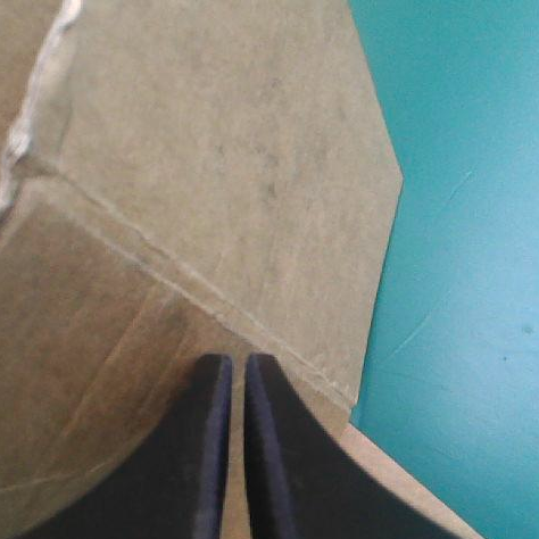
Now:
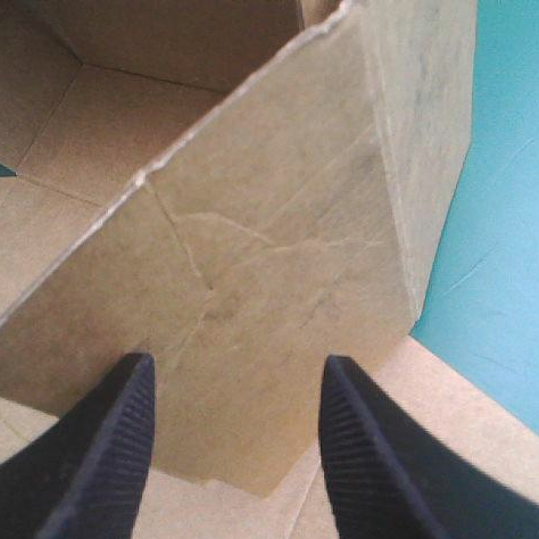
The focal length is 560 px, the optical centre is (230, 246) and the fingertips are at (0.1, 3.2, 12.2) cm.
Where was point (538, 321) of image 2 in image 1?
[486, 397]
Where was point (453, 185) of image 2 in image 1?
[383, 238]
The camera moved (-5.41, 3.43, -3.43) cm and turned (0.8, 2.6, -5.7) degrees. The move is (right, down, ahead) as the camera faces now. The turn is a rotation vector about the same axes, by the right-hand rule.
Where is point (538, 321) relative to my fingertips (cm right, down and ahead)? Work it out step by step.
Same point in image 1: (486, 397)
Lens distortion: small
Without the rotation = (486, 397) rotated by (-0.8, -2.6, 5.7) degrees = (441, 426)
Disparity in y = 426 - 321 = 105 px
Pixels from centre = 426 - 246 = 180 px
Depth = (focal length * move down - pixels from centre * move ahead) / disparity = (560 * 3.43 - 180 * (-3.43)) / 105 = (1920.8 - (-617.4)) / 105 = 2538.2 / 105 = 24.2 cm
Right of the camera ~ 13.1 cm
Down from the camera ~ 3.2 cm
Offset = (right, down, depth) - fingertips = (13.1, 3.2, 24.2) - (0.1, 3.2, 12.2) = (13.0, 0.0, 12.0) cm
If I closed now, would that point be between the fingertips? no
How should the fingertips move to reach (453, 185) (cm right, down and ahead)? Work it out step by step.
Same point in image 1: (383, 238)
Lens distortion: small
Without the rotation = (383, 238) rotated by (-0.8, -2.6, 5.7) degrees = (356, 260)
Disparity in x = 356 - 453 = -97 px
Pixels from centre = 356 - 230 = 126 px
Depth = (focal length * move right - pixels from centre * move ahead) / disparity = (560 * (-5.41) - 126 * (-3.43)) / (-97) = (-3029.6 - (-432.18)) / (-97) = -2597.42 / (-97) = 26.8 cm
Right of the camera ~ 10.5 cm
Down from the camera ~ -2.9 cm
Offset = (right, down, depth) - fingertips = (10.5, -2.9, 26.8) - (0.1, 3.2, 12.2) = (10.4, -6.1, 14.6) cm
If I closed now, would that point be between the fingertips? no
